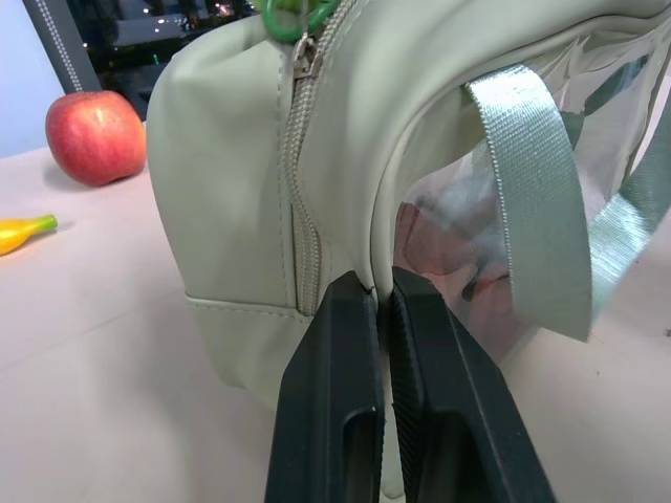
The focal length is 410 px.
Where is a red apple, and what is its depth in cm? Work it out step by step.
Location: (94, 128)
Edge pixels: (81, 92), (111, 180)
Size in the image = sqrt((111 - 81)**2 + (180 - 92)**2) = 93 px
Real size ~ 8.5 cm
Depth = focal length * real size / size in the image = 410 * 8.5 / 93 = 37.5 cm
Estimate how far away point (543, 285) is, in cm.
9.6
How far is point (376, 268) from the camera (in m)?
0.082
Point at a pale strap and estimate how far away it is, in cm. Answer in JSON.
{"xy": [564, 266], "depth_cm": 9.4}
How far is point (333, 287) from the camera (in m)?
0.081
